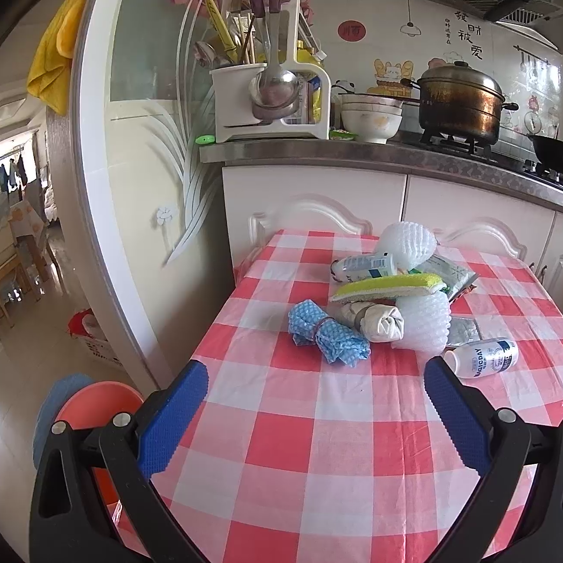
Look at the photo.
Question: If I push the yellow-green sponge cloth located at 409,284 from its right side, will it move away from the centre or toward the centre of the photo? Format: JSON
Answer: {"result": "toward the centre"}

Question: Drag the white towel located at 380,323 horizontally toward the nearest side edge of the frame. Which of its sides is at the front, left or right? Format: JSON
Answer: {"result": "right"}

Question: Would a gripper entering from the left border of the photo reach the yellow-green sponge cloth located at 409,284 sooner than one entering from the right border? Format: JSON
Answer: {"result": "no"}

